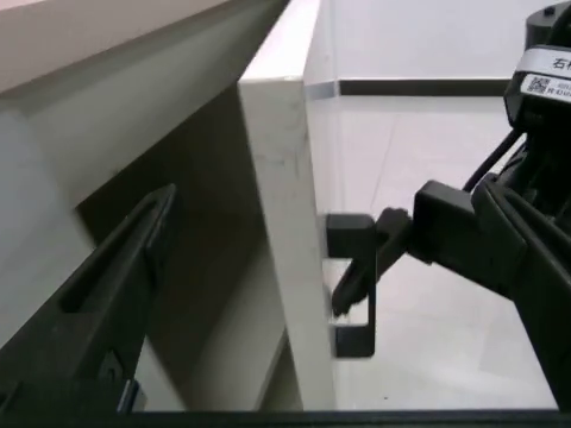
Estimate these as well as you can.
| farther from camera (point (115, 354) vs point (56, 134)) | point (56, 134) |
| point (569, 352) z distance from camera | 3.1 inches |
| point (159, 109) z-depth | 8.4 inches |
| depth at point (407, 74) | 68.2 inches |
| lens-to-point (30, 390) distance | 2.5 inches |
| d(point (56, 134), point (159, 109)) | 2.6 inches |
